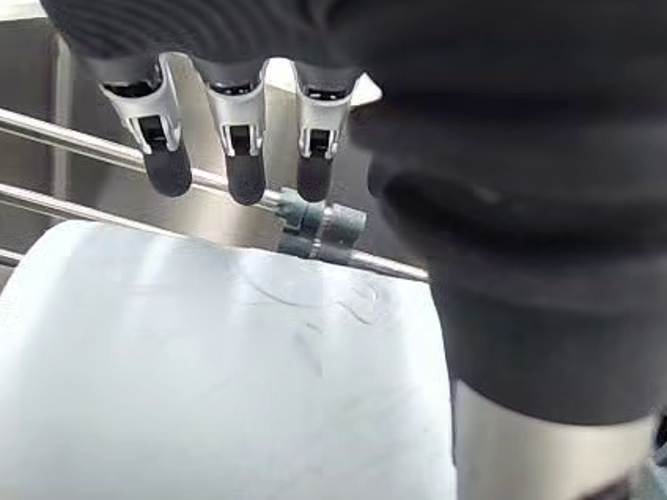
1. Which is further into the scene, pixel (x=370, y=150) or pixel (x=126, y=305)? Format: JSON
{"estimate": "pixel (x=126, y=305)"}
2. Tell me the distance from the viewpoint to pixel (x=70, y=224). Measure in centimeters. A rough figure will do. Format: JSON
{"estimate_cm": 13}
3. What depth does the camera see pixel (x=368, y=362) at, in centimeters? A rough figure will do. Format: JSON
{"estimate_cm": 12}
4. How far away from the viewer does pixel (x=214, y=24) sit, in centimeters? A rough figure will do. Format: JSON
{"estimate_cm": 8}
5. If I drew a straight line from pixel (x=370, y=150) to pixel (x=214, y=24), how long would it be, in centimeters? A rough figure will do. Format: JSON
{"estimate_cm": 4}
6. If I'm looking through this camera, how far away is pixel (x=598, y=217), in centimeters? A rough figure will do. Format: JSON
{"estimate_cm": 5}
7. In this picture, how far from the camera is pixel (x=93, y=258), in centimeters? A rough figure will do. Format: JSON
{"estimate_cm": 12}
